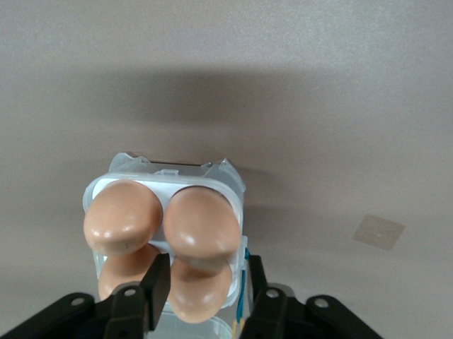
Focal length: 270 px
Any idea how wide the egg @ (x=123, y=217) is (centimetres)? 4.0 cm.
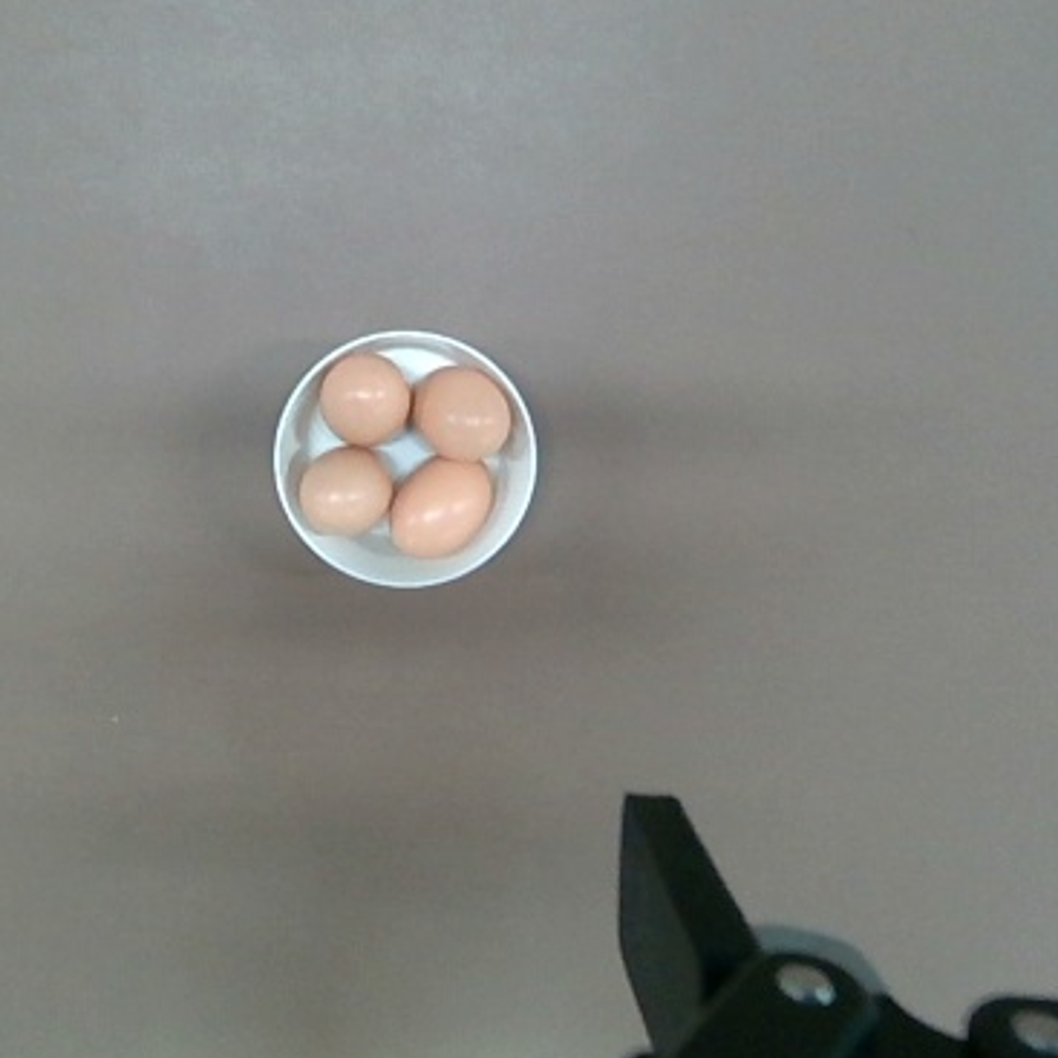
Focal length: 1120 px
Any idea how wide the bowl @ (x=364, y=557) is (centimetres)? 12.1 cm.
